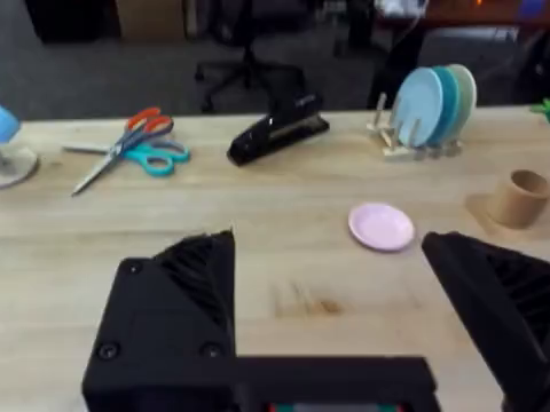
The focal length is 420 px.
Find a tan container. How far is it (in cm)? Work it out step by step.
Location: (520, 197)
Edge pixels: (501, 224), (537, 173)
Span in pixels = √((537 - 501)² + (224 - 173)²) = 62 px
True span ≈ 7.7 cm
Distance = focal length × true span / span in pixels = 420 × 7.7 / 62 = 52.2 cm
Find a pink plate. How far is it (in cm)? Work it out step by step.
Location: (380, 224)
Edge pixels: (348, 227), (414, 227)
Span in pixels = 414 - 348 = 66 px
True span ≈ 8.2 cm
Distance = focal length × true span / span in pixels = 420 × 8.2 / 66 = 52.2 cm
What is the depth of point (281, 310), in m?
0.455
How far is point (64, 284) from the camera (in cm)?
48.1
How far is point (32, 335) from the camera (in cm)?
43.6
